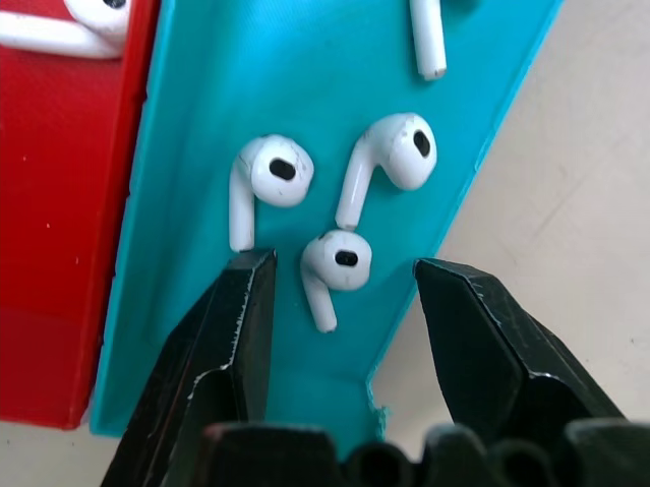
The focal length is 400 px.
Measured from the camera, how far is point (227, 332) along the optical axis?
0.066m

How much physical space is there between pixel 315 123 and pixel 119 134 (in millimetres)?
44

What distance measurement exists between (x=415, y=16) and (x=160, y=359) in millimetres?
83

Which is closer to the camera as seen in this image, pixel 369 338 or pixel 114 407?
pixel 114 407

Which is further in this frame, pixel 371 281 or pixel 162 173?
pixel 371 281

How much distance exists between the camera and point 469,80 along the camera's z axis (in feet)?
0.298

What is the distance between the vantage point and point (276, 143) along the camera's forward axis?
3.35 inches

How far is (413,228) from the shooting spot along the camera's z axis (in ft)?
0.341

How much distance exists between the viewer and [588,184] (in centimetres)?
10.9

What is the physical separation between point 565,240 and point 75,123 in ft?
0.426

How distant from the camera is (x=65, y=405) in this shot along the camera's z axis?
90 millimetres

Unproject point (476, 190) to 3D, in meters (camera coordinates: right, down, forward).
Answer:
(0.039, -0.014, 0.104)

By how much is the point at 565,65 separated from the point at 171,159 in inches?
3.64

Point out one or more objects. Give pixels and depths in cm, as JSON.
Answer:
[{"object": "shallow blue tray", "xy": [275, 82], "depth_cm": 8.7}]

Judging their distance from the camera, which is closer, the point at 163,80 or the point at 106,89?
the point at 163,80

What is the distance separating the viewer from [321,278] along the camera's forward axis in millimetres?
98

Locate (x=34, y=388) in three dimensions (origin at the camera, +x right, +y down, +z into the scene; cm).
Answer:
(-6.8, 3.4, 9.2)

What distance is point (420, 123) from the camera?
86 mm
